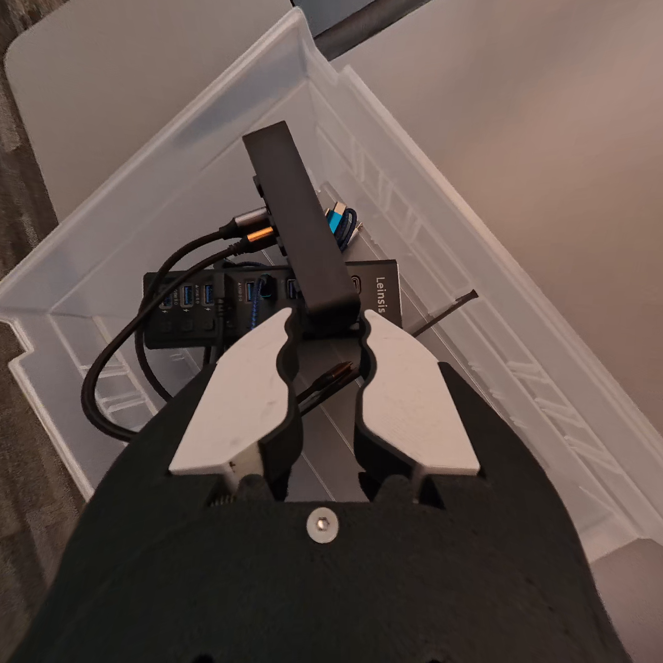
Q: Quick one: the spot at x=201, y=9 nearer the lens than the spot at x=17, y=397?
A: yes
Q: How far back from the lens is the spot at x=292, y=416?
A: 7.5 centimeters
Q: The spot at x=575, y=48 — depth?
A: 19.1 centimeters
